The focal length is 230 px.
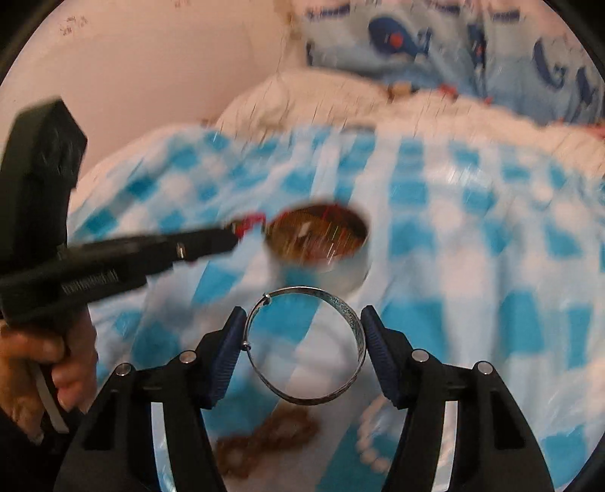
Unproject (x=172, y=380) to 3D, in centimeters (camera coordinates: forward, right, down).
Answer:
(6.0, -4.4, 4.2)

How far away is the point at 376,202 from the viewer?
0.30m

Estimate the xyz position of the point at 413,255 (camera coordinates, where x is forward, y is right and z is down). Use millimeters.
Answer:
(197, 100, 2)

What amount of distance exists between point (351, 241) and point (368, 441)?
178 mm

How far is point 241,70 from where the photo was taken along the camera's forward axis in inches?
34.10

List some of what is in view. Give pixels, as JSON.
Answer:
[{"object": "silver bangle", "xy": [306, 346]}]

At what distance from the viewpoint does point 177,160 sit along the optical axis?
0.41 meters

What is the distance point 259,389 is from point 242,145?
54.6 centimetres

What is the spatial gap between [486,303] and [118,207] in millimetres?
531

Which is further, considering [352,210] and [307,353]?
[352,210]

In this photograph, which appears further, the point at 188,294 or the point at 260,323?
the point at 188,294

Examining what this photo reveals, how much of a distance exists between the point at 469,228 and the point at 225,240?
0.788 ft

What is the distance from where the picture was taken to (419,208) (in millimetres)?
272

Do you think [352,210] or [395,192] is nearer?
[352,210]

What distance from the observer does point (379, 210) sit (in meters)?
0.28

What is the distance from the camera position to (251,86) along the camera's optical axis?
942 millimetres

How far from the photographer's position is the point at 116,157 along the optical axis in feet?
1.17

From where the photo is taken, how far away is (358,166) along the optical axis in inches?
15.82
